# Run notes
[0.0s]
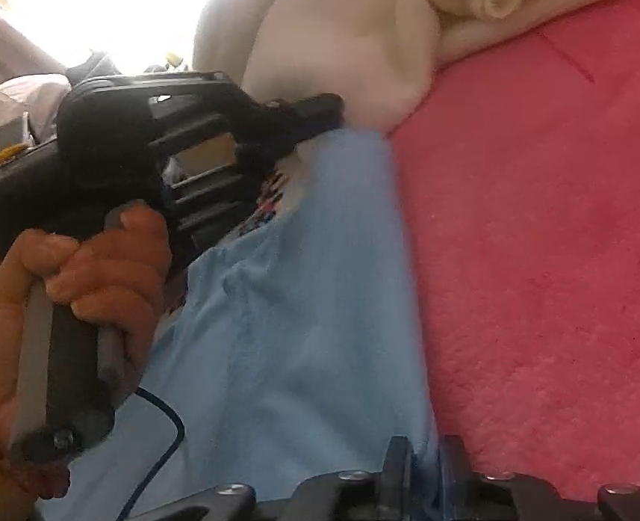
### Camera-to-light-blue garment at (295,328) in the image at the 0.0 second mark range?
About 25.0 centimeters.

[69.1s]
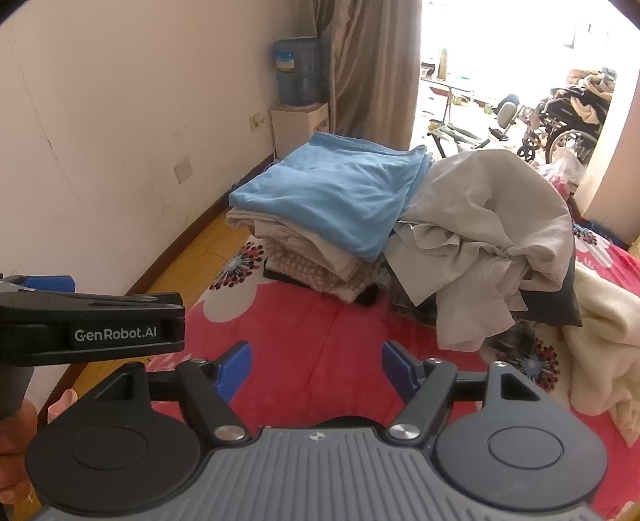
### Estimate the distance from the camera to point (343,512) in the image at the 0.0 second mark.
About 8.6 centimeters.

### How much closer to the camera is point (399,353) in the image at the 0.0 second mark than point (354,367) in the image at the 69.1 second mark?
23.3 centimeters.

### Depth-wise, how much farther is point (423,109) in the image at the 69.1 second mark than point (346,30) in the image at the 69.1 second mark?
About 97.3 centimeters.

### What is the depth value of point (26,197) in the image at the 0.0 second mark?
About 21.5 centimeters.

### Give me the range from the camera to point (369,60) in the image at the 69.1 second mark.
About 122.1 centimeters.

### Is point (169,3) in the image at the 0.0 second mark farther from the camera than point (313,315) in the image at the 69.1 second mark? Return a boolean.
True

